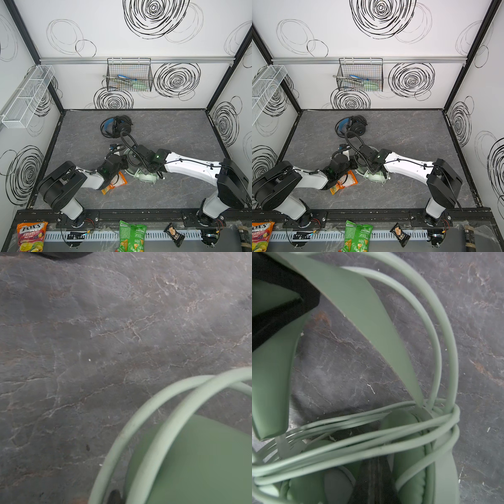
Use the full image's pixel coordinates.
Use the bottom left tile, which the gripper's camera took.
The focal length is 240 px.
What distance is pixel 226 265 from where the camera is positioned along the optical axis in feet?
1.31

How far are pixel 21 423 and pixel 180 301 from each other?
0.22 m

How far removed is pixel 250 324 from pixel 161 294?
16.9cm

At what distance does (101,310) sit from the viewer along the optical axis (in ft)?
0.68

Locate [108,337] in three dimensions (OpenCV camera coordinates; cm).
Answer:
(-1.5, -3.2, 19.8)

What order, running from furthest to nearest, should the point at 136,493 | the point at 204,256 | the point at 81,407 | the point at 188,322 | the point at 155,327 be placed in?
1. the point at 204,256
2. the point at 188,322
3. the point at 155,327
4. the point at 81,407
5. the point at 136,493

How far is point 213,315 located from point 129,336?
0.491 feet

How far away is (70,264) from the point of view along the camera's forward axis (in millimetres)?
211

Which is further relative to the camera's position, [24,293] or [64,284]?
[64,284]

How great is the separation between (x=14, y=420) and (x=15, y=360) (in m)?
0.04

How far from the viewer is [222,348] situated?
0.923 ft

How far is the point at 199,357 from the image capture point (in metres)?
0.25

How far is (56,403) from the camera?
0.15m

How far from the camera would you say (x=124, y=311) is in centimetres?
22.1

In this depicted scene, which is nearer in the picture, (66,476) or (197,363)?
(66,476)

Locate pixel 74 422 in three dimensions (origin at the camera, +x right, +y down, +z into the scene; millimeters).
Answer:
(-34, 27, 155)

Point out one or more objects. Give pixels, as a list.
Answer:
- mint headband (213, 480)

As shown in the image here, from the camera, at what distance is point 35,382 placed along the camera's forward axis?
15.3cm
